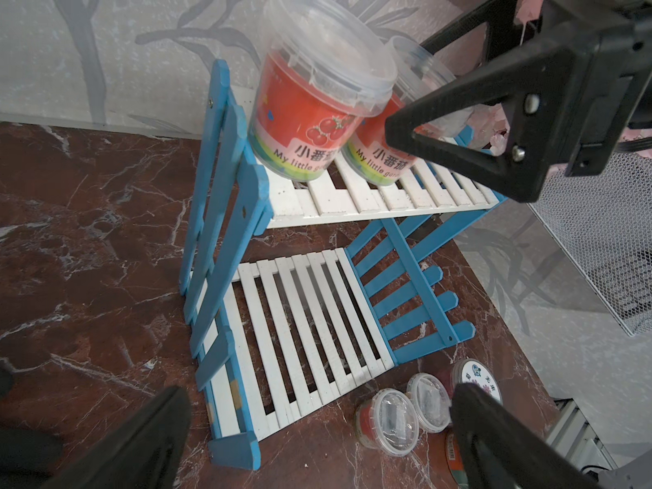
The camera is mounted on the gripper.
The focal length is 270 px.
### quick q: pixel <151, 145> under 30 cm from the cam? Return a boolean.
False

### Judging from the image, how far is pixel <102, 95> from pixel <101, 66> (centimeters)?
5

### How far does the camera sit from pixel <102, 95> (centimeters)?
42

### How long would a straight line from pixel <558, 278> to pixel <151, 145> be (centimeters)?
89

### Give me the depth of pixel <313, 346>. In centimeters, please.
40

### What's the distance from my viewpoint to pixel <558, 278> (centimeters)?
65

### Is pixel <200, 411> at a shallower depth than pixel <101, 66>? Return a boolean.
True

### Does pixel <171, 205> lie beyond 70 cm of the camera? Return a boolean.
False

